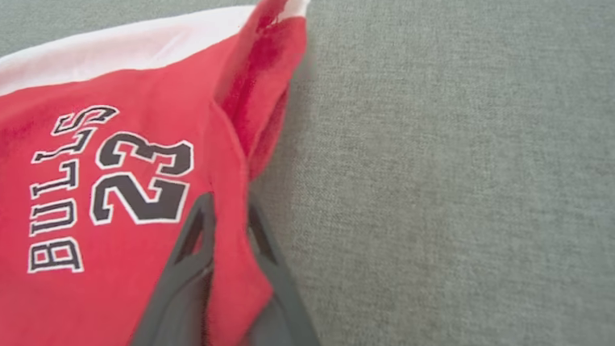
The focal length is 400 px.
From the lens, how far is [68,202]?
0.459 feet

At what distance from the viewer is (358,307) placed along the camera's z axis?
0.13m

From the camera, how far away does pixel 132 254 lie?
0.418ft

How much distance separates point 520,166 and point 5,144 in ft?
0.69

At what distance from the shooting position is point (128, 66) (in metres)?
0.19

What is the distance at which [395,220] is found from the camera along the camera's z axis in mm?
145

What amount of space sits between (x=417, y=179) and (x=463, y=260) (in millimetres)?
33

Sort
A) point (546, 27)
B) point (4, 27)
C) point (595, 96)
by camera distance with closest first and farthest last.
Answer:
point (595, 96) → point (546, 27) → point (4, 27)

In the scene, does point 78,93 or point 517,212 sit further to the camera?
point 78,93

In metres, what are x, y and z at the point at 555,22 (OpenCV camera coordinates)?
(0.112, -0.068, 0.200)

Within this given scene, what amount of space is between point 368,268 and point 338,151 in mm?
51

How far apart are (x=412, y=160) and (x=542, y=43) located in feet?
0.29

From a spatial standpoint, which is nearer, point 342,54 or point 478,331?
point 478,331

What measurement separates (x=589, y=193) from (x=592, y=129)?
1.16 inches

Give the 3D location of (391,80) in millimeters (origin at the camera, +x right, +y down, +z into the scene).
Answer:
(37, -41, 187)

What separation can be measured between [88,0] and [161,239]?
0.747 ft

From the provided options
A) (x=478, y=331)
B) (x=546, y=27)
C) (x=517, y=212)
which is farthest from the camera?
(x=546, y=27)

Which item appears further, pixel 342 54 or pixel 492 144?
pixel 342 54

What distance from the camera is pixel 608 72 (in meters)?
0.18

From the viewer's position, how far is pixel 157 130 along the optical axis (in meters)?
0.16

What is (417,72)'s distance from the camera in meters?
0.19

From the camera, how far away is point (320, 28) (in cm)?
21.6

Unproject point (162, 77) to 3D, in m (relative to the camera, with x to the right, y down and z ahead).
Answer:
(-0.068, -0.046, 0.180)
